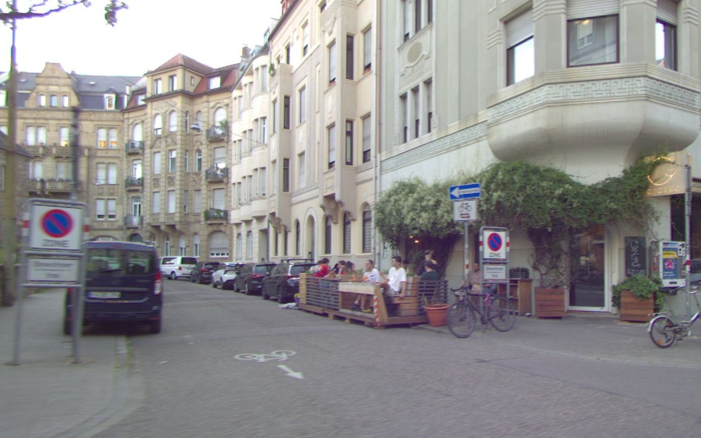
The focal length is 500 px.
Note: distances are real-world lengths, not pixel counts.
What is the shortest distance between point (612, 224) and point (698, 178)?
2.69m

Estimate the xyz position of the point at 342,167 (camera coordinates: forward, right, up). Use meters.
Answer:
(21.84, -0.30, 2.15)

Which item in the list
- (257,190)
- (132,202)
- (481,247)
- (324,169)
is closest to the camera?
(481,247)

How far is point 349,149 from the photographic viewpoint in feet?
72.7

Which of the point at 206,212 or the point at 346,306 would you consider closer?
the point at 346,306

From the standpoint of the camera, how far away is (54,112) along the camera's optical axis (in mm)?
55137

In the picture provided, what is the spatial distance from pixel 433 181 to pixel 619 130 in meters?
5.54

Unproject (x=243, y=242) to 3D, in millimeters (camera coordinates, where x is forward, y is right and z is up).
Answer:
(41019, -8501, -1830)

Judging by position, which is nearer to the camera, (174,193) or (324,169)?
(324,169)

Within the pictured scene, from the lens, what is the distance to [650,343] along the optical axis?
7.65 m

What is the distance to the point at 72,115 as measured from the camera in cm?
5517

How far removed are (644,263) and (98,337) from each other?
11525mm

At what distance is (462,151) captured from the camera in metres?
14.7

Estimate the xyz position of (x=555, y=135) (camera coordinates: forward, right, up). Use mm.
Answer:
(10994, 4644, 1810)

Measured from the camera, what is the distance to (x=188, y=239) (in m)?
48.6

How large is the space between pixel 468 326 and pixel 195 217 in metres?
41.9

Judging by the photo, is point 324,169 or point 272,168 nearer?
point 324,169

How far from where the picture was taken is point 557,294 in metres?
11.0

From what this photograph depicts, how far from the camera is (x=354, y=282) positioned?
11.8 m

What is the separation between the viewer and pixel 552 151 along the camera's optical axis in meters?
11.3

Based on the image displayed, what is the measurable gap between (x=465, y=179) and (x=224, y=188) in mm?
36570

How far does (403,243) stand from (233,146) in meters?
28.9

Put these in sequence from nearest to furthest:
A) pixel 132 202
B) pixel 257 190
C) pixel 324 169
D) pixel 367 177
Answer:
pixel 367 177
pixel 324 169
pixel 257 190
pixel 132 202
